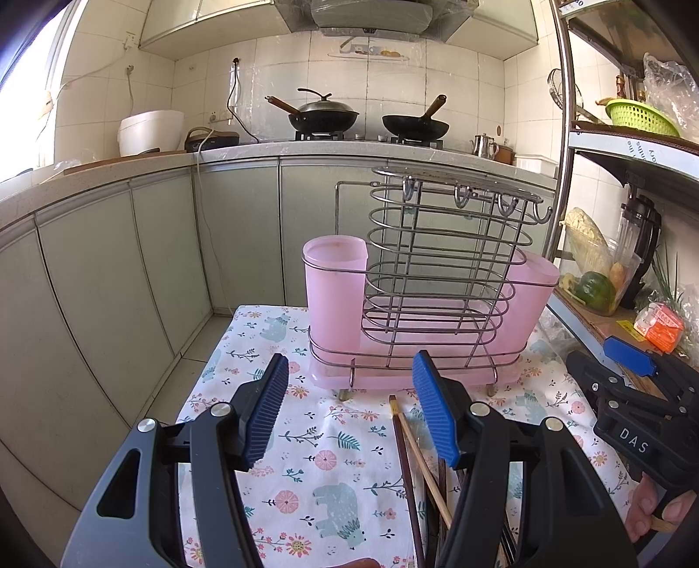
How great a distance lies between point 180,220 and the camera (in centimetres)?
84.1

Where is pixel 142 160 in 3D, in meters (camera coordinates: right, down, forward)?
(-0.619, -0.381, 0.555)

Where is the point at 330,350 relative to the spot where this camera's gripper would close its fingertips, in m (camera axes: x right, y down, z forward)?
(-0.019, 0.029, 0.141)

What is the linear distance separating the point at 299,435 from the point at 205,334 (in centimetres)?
101.3

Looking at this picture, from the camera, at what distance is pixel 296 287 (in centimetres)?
110.6

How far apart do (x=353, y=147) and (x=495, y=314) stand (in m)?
0.782

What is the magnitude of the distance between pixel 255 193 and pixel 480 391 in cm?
94.4

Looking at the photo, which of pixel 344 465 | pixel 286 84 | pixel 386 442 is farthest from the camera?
pixel 286 84

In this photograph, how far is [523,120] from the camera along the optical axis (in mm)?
1000

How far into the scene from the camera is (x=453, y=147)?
130.2cm

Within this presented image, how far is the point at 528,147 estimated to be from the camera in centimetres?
101.4

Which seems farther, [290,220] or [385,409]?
[290,220]

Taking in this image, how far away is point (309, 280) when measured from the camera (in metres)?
0.240

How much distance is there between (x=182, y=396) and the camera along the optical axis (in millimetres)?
749

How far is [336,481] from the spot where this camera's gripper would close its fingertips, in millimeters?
152

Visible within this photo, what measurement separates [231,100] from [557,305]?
175.3cm

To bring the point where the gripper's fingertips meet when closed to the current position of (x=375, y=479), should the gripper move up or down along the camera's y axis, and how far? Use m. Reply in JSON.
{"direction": "down", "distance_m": 0.138}

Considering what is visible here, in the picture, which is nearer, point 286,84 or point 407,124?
point 407,124

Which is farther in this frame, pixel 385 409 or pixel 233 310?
pixel 233 310

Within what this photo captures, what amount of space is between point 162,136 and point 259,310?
99.2cm

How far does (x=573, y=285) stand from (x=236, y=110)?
1.709m

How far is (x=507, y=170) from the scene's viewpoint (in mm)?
841

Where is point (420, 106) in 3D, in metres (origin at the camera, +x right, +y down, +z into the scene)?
(0.386, -0.998, 1.201)

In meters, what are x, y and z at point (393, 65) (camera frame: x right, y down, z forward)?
(0.241, -1.219, 1.089)

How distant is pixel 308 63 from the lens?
1.087 m

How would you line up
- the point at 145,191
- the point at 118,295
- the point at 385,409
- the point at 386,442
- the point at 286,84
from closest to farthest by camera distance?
1. the point at 386,442
2. the point at 385,409
3. the point at 118,295
4. the point at 145,191
5. the point at 286,84

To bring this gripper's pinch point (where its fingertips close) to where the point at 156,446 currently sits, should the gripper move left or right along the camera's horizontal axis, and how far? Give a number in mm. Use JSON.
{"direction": "left", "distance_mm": 55}
